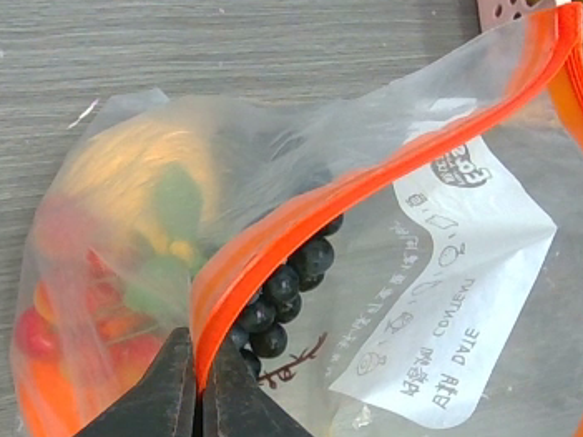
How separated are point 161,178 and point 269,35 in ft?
0.430

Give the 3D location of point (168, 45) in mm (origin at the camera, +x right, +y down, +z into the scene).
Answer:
(-74, -103, 392)

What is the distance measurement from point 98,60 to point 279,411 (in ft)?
1.052

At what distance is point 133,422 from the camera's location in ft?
0.289

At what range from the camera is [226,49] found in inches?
15.98

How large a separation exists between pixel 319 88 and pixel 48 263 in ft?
0.673

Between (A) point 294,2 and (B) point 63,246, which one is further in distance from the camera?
(A) point 294,2

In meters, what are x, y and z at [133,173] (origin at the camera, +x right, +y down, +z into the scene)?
(-0.084, -0.024, 0.342)

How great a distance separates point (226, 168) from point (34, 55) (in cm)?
12.6

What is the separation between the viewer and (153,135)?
1.168ft

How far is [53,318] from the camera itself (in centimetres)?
29.8

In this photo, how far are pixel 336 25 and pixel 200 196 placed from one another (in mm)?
167

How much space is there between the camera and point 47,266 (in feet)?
1.029

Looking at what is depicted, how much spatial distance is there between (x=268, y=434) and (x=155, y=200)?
262 millimetres

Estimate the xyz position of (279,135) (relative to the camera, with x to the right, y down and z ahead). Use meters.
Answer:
(-0.008, -0.049, 0.397)

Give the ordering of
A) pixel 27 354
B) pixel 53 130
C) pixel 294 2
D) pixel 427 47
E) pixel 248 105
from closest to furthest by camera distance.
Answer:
pixel 27 354
pixel 53 130
pixel 248 105
pixel 294 2
pixel 427 47

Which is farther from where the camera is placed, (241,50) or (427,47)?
(427,47)

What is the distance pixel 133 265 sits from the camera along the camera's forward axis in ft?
1.002

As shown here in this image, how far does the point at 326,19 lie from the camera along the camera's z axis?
43.9 cm

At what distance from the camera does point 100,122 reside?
0.362 metres

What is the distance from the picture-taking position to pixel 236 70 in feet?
1.330

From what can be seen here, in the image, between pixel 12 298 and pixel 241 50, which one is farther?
pixel 241 50

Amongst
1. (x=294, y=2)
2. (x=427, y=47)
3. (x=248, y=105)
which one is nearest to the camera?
(x=248, y=105)
